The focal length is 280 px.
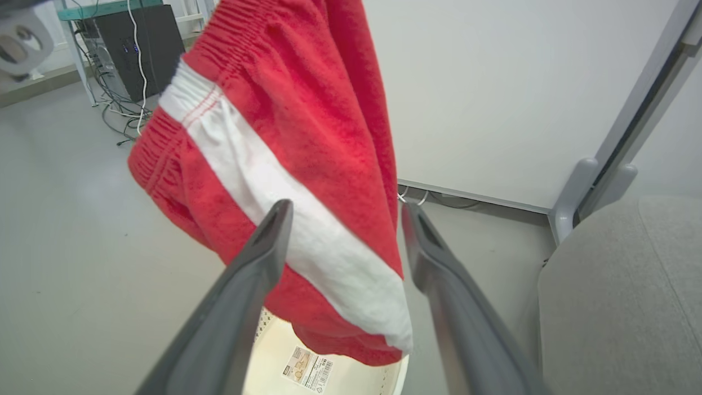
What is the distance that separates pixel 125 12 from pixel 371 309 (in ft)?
6.226

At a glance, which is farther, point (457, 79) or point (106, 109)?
point (106, 109)

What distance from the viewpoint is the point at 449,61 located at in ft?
1.934

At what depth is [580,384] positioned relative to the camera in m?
0.297

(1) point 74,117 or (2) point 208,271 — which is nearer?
(2) point 208,271

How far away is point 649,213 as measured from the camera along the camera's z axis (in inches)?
13.19

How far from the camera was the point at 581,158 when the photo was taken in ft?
2.009

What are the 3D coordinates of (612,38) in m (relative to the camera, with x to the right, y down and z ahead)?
(0.471, -0.286, 0.466)

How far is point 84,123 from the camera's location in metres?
1.399

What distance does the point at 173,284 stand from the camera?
2.162 ft

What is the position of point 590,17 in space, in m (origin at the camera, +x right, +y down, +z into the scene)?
(0.425, -0.319, 0.461)

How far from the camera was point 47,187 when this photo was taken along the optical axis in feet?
3.210

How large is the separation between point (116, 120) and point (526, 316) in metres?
1.911

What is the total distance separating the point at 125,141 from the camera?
1.214 metres

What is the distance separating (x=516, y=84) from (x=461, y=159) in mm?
213

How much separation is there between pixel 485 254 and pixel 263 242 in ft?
2.439

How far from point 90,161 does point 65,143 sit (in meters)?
0.329

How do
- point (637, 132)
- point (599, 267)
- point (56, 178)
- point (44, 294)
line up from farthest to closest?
point (56, 178)
point (44, 294)
point (637, 132)
point (599, 267)

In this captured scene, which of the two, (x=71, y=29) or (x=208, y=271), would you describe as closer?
(x=208, y=271)

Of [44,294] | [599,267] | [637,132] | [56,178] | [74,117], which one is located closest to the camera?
[599,267]

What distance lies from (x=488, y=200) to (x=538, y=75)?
13.33 inches

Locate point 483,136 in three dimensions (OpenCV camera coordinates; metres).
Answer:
(0.320, -0.149, 0.662)

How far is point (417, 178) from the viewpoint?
0.808 m
